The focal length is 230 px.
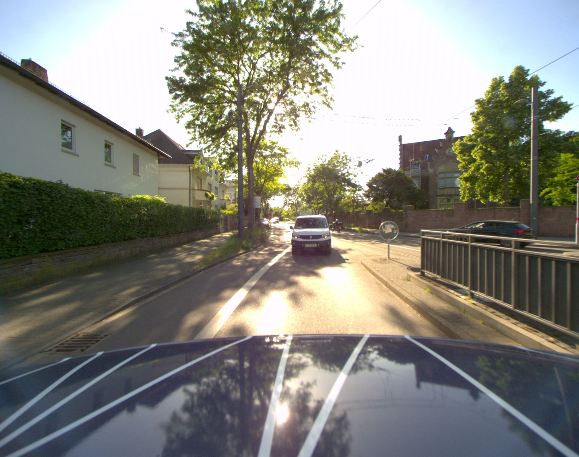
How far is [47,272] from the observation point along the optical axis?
205 inches

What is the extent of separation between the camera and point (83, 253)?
20.1 ft

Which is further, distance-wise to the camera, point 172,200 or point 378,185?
point 378,185

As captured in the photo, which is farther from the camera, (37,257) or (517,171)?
(517,171)

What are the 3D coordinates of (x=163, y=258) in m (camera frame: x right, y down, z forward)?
(-5.09, 1.19, 9.22)

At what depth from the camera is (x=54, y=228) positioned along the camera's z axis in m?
5.16

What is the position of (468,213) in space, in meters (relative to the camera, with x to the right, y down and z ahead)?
(15.14, -1.27, 19.02)

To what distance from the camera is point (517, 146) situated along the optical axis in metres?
20.5

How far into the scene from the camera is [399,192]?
3309 cm

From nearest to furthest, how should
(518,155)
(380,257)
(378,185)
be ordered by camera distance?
(380,257), (518,155), (378,185)

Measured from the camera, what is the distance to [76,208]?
570 centimetres

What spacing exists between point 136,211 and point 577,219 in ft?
82.1

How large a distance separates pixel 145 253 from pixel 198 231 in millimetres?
6115

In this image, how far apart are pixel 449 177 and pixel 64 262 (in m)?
49.9

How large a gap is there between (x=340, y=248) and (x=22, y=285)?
1142 cm

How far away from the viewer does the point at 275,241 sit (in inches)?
701

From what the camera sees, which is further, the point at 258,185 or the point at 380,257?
the point at 258,185

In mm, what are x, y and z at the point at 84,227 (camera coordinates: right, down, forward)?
(-5359, -25, 5948)

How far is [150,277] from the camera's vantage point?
21.1 ft

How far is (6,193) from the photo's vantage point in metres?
4.37

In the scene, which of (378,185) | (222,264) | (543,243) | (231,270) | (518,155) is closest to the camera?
(231,270)

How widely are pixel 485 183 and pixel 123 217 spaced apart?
3201 cm

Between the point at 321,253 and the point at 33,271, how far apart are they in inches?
369
